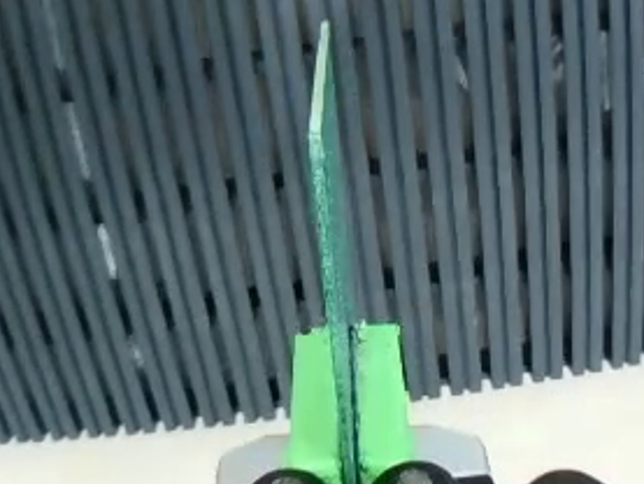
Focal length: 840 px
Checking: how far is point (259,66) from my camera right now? Around 10.2 inches.
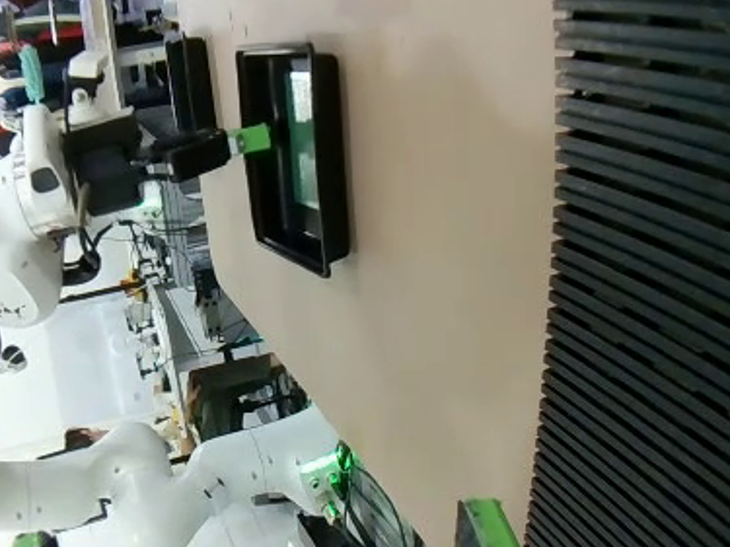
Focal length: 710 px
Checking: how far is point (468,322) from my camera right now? Around 17.0 inches.
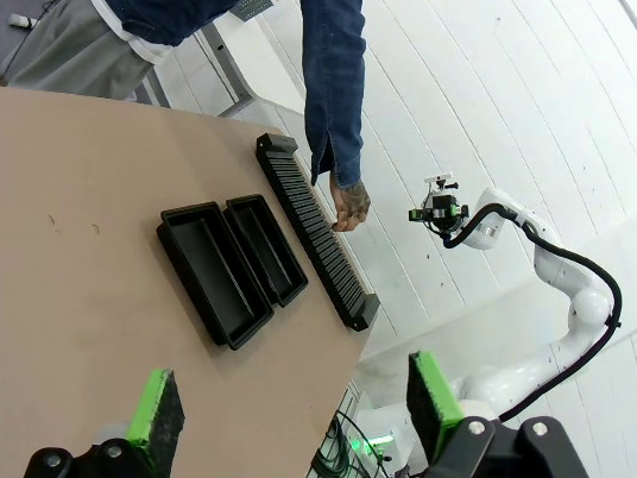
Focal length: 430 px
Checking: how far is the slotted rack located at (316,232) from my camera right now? Around 38.2 inches.
